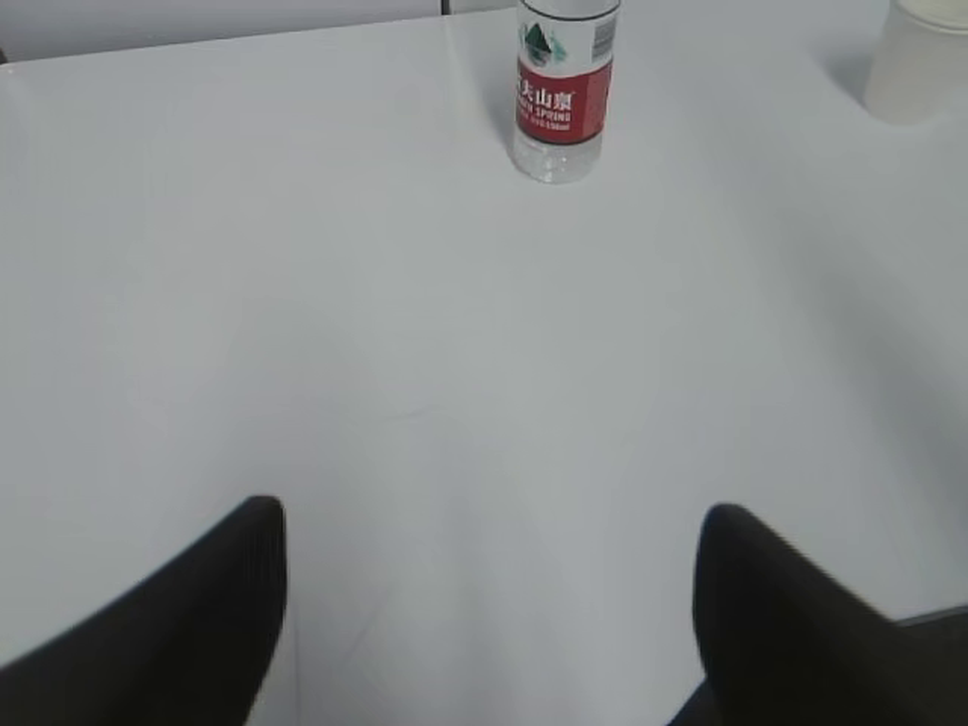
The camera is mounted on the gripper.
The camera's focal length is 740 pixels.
Q1. Along the approach vector, what's the offset from the TCP to the bottle at pixel (566, 37)? No need to be exact. Reply in plain English.
A1. Estimated 37 cm.

Q2. Going by the picture from the wrist, should the gripper shift up or shift down to point at the bottle at pixel (566, 37)? Reply in plain English.
A2. Move the hand up.

Q3. sideways move needed to align with the bottle at pixel (566, 37)? No need to be exact. Reply in plain English.
A3. My estimate is 4 cm to the right.

